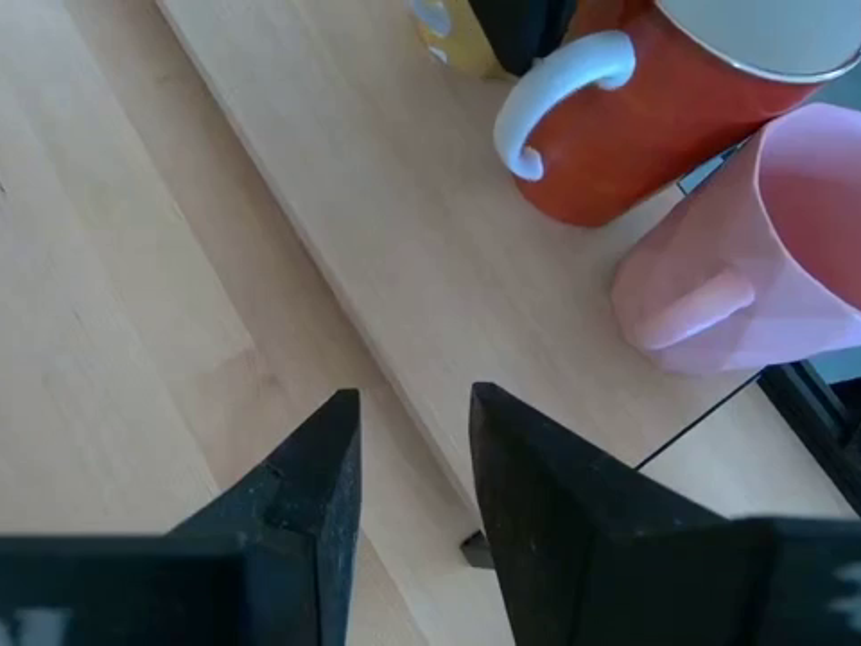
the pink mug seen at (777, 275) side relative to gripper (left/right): right
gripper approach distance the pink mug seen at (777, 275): 8.9 cm
